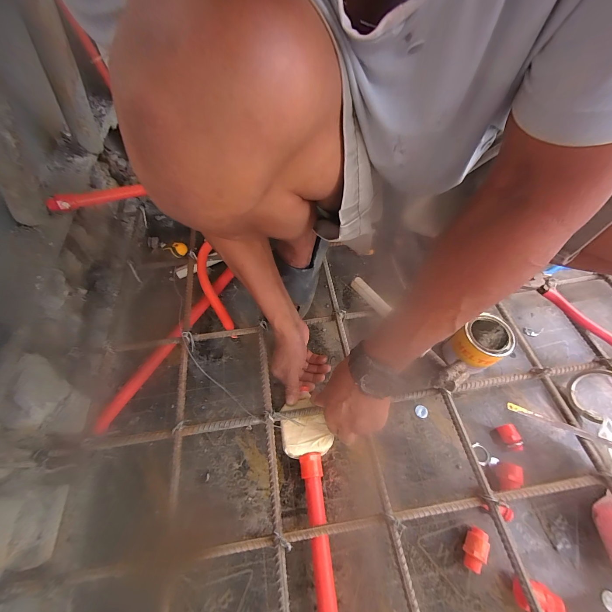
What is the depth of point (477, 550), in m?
0.38
